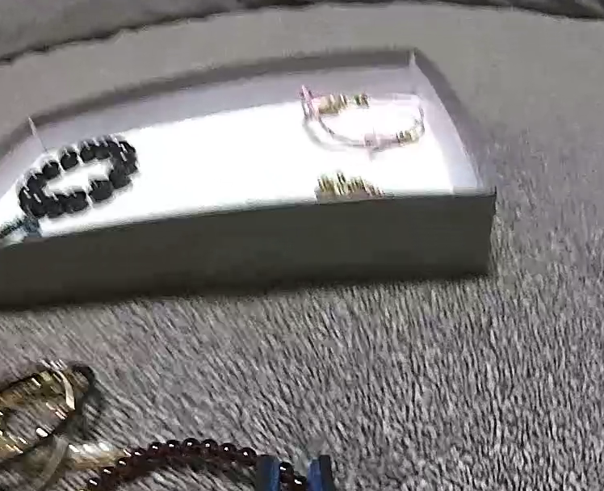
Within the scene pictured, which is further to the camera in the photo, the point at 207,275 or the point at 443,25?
the point at 443,25

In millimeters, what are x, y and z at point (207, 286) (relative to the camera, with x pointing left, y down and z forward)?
(37, 15, 192)

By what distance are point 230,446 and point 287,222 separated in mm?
78

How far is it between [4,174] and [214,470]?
0.951 feet

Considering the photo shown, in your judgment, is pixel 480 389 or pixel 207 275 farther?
pixel 207 275

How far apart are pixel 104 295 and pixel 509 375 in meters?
0.159

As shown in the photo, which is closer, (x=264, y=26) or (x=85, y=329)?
(x=85, y=329)

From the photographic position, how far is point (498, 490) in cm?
11.6

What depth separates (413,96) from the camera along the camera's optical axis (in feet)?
1.053

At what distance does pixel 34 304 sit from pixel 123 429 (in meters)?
0.091

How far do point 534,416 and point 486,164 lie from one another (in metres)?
0.095

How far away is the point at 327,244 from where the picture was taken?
177mm

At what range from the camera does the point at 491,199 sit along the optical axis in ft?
0.537

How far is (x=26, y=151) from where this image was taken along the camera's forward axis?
1.119ft

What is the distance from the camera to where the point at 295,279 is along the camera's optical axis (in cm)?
18.7

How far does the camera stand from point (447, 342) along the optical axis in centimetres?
15.5

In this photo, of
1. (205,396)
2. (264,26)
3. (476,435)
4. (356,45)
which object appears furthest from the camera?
(264,26)

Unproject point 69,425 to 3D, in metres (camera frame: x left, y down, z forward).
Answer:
(0.074, 0.054, 0.137)

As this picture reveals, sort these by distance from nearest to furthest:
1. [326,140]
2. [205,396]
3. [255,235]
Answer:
[205,396]
[255,235]
[326,140]

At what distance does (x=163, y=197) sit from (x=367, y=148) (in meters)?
0.113

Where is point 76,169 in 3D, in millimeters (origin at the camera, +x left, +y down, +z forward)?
(153, -58, 317)

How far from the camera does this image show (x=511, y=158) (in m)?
0.252

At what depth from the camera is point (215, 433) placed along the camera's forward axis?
0.140 metres
